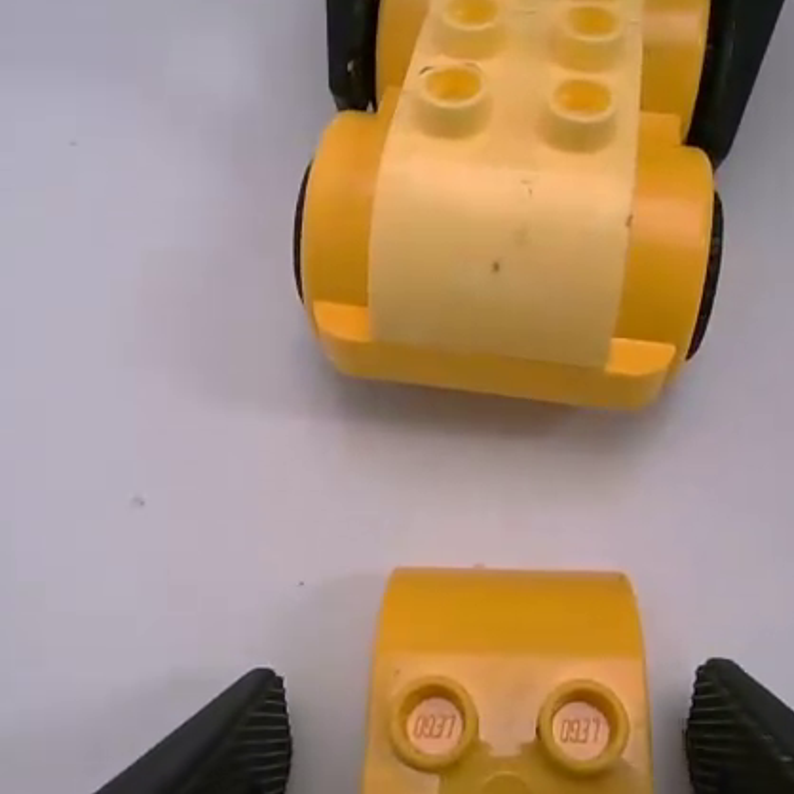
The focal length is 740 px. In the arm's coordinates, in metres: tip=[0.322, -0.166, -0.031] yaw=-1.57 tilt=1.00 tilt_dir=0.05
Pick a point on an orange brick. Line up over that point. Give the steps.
Orange brick: pixel (510, 639)
Where the gripper would land: (490, 705)
Error right in the picture ~ 0.004 m
Error up in the picture ~ 0.005 m
Picture right, in the arm's axes = (cos(yaw), sin(yaw)) = (cos(-1.57), sin(-1.57)) = (0.001, -1.000)
Picture up, in the arm's axes = (-sin(yaw), cos(yaw)) = (1.000, 0.001)
Move = error right * picture right + error up * picture up = 0.004 * (0.001, -1.000) + 0.005 * (1.000, 0.001) = (0.005, -0.004) m
Target = tip + move = (0.322, -0.166) + (0.005, -0.004) = (0.327, -0.170) m
Length of the move = sqrt(0.005**2 + (-0.004)**2) = 0.006 m
Already lined up (within 0.02 m)? 0.006 < 0.02, so yes
